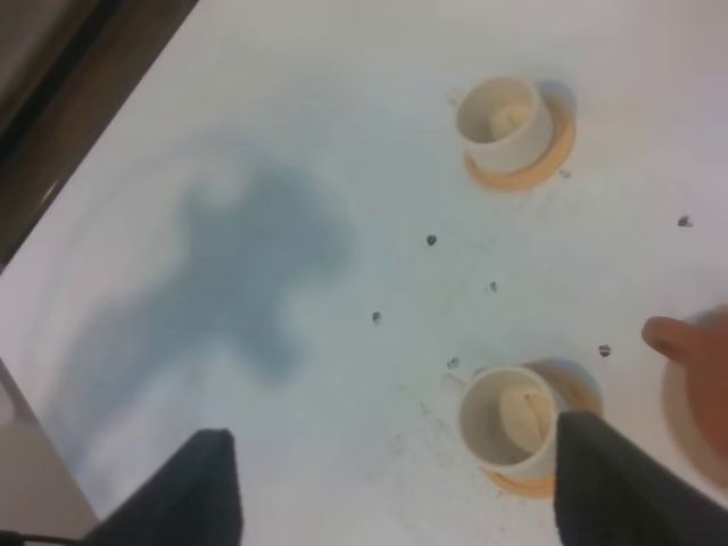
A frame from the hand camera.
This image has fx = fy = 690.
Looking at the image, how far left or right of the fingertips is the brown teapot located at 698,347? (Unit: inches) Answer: 5.9 in right
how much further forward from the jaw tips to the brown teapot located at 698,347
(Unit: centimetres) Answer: ~16.9 cm
